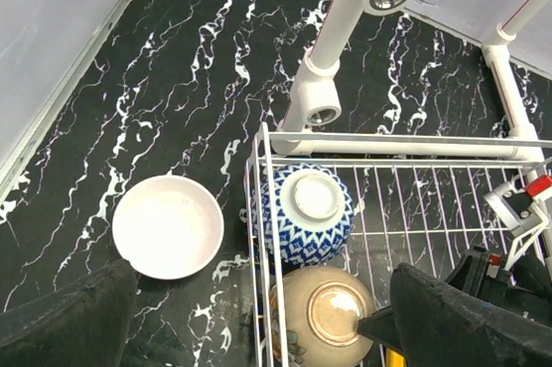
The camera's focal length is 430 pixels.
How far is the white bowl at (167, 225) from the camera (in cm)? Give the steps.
Actual size ≈ 11.0 cm
Edge pixels: (130, 189), (206, 264)
Apparent size = √((206 - 130)² + (264 - 189)²) = 107 px
Distance = focal length × actual size / apparent size = 430 × 11.0 / 107 = 44.2 cm
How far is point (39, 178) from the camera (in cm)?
47.7
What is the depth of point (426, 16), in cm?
68.5
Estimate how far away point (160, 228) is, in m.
0.471
